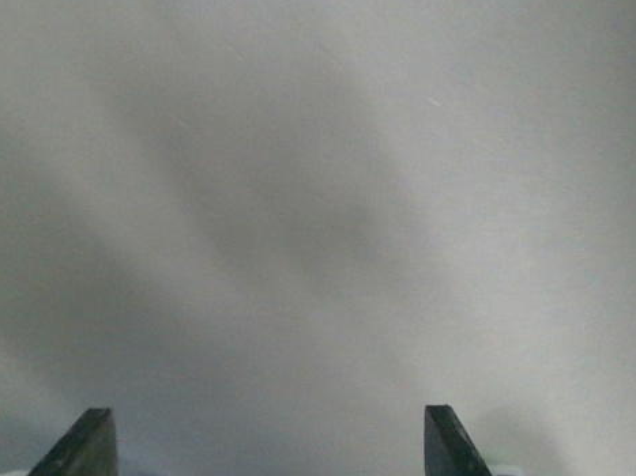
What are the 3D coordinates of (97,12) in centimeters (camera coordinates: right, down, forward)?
(-10.6, -10.8, 25.0)

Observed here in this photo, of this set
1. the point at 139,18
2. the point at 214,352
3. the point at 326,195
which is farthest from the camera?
the point at 214,352

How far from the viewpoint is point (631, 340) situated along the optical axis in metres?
0.36

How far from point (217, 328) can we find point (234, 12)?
19.7cm

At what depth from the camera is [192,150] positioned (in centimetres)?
28.7

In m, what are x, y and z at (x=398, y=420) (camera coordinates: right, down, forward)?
(0.060, 0.138, 0.398)

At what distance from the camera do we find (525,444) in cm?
41.4

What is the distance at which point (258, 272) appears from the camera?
12.92 inches

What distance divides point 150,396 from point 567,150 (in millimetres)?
319

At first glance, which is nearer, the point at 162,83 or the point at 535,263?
the point at 162,83

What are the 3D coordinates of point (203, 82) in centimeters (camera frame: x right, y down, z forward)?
(-5.9, -8.0, 26.8)

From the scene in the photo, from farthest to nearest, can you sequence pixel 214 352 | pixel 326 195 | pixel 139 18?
pixel 214 352 → pixel 326 195 → pixel 139 18

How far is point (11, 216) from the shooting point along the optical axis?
1.000 ft

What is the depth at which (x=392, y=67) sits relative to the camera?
26.7 cm

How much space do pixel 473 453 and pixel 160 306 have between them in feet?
0.85

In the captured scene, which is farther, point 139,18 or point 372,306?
point 372,306

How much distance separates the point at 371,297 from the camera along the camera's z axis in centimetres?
33.9

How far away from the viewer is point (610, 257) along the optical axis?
1.071 ft

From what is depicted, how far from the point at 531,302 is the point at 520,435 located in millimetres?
131

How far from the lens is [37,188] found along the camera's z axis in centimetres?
29.6

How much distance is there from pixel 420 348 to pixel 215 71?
8.76 inches

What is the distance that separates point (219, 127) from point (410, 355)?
0.20 m
